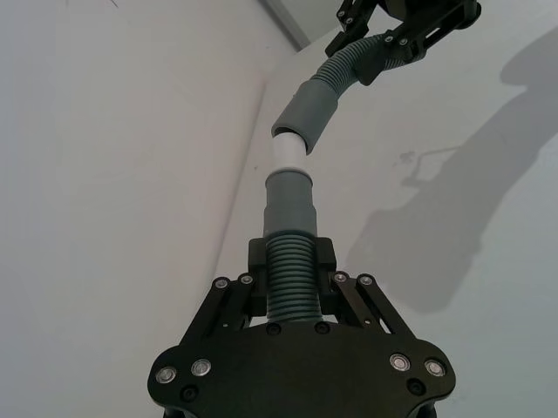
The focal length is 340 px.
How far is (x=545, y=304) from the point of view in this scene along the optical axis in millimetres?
228

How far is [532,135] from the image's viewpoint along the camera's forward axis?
297mm

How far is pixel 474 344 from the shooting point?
0.23 meters

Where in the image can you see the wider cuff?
(307, 111)

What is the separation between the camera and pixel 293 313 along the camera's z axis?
140 mm

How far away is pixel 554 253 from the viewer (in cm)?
24.3

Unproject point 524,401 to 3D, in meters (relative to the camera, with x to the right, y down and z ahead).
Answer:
(0.145, 0.112, 0.200)

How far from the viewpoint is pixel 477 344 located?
23.2cm

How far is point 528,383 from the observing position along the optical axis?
20.4 cm

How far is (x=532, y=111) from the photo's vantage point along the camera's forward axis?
0.31 metres
